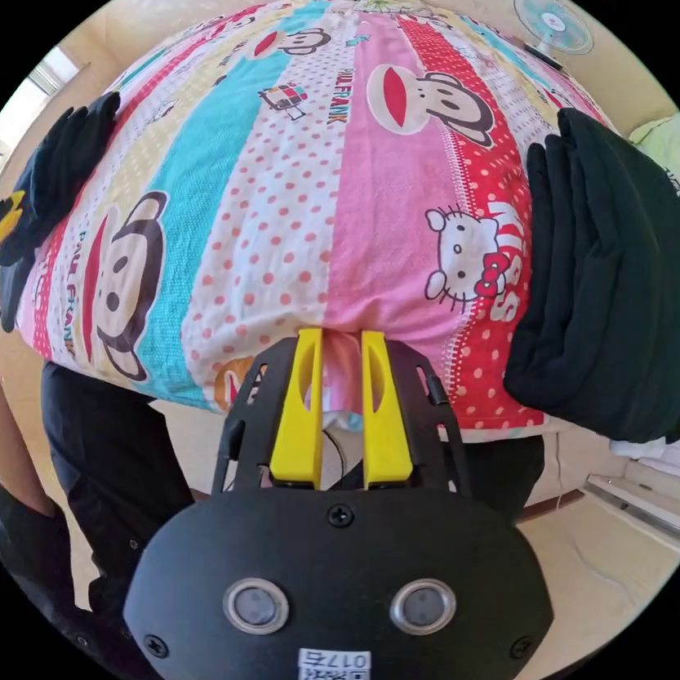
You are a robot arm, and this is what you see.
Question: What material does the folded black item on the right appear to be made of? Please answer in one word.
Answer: Fabric

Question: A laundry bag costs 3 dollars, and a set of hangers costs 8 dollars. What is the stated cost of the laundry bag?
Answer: The laundry bag costs 3 dollars.

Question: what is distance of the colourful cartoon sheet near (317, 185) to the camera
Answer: 214 mm.

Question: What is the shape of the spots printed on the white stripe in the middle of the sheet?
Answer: Round dots

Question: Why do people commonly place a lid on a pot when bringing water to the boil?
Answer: A lid keeps the heat in, so the water boils more quickly.

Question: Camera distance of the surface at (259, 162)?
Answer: 222 mm.

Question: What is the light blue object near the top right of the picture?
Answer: An electric fan

